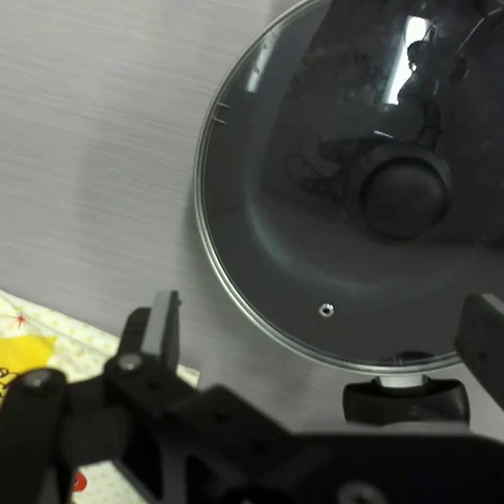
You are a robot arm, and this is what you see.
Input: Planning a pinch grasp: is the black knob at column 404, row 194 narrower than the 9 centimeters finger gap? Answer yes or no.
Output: Yes
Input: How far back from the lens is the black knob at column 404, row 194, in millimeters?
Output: 267
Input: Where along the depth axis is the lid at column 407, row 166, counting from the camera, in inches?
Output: 11
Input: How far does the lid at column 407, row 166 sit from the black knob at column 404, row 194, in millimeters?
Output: 15
